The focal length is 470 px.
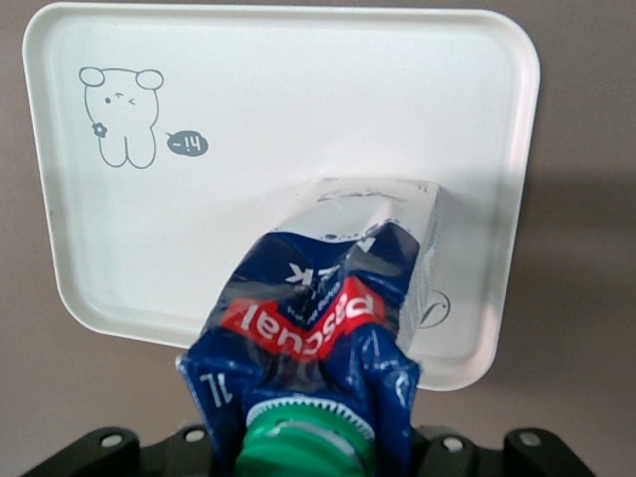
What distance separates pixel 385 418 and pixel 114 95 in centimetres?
28.0

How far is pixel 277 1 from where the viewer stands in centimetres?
26.4

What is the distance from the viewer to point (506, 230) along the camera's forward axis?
0.262m

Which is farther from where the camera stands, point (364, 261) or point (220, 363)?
point (364, 261)

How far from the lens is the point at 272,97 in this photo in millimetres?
279

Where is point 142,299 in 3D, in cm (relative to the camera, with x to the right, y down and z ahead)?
(-12.7, 4.4, 35.2)

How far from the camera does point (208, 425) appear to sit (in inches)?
4.58

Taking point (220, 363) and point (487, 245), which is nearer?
point (220, 363)

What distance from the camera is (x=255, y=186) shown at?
0.982 feet

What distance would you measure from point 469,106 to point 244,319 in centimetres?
18.5

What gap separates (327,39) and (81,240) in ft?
0.744

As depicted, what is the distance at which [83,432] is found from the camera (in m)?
0.412

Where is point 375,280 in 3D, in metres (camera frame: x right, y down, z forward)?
(0.016, 0.012, 0.129)

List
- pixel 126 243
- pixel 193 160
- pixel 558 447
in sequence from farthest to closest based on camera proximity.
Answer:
pixel 126 243, pixel 193 160, pixel 558 447

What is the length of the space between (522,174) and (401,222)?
0.115 metres

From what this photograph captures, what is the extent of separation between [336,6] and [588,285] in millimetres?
213

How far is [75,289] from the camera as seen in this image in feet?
1.184

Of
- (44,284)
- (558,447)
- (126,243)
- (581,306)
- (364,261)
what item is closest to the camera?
(558,447)

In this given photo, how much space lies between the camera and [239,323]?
0.125 m

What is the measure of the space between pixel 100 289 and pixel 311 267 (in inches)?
10.43

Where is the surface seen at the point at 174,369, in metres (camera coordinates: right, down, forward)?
(-0.108, 0.099, 0.363)

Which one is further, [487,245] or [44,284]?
[44,284]

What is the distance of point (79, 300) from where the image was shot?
0.363 m
